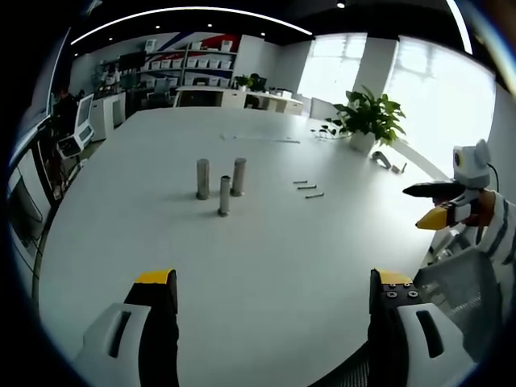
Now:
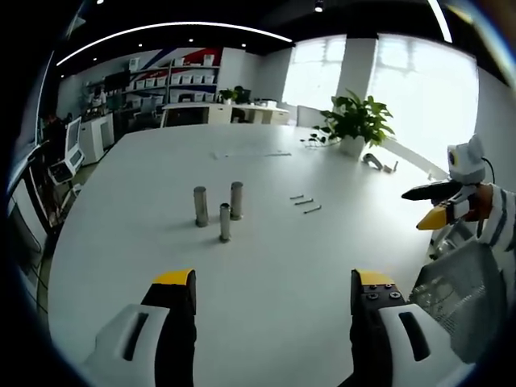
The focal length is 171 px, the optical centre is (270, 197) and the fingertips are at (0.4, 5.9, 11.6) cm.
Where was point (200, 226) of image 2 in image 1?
[200, 199]
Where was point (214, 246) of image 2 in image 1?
[212, 219]
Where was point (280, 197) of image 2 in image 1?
[285, 181]
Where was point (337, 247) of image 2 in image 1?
[337, 236]
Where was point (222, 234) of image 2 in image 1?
[221, 208]
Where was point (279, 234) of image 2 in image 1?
[279, 215]
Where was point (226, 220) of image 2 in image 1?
[226, 194]
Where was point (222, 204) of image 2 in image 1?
[223, 176]
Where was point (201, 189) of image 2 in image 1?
[204, 162]
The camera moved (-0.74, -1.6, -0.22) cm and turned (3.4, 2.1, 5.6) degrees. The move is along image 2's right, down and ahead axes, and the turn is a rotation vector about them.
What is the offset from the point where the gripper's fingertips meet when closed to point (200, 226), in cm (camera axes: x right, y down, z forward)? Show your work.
Match in image 1: (200, 199)
Lens distortion: small
With the camera's turn undone = (200, 199) rotated by (-3.4, -2.1, -5.6) degrees = (193, 217)
Disparity in y = 217 - 226 = -9 px, too small to triangulate
Depth by eye ≈ 25.9 cm
Right of the camera ≈ -11.4 cm
Down from the camera ≈ 4.8 cm
From the fingertips = (right, down, depth) - fingertips = (-11.4, 4.8, 25.9) - (0.4, 5.9, 11.6) = (-11.8, -1.1, 14.3) cm
If I closed now, would that point be between the fingertips? no
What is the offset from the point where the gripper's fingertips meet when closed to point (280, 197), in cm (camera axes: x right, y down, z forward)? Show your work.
Match in image 1: (285, 181)
Lens distortion: small
With the camera's turn undone = (285, 181) rotated by (-3.4, -2.1, -5.6) degrees = (278, 190)
Disparity in y = 190 - 197 = -7 px, too small to triangulate
Depth by eye ≈ 37.4 cm
Right of the camera ≈ 2.4 cm
Down from the camera ≈ 0.0 cm
From the fingertips = (right, down, depth) - fingertips = (2.4, 0.0, 37.4) - (0.4, 5.9, 11.6) = (2.0, -5.9, 25.8) cm
If I closed now, would that point be between the fingertips? no
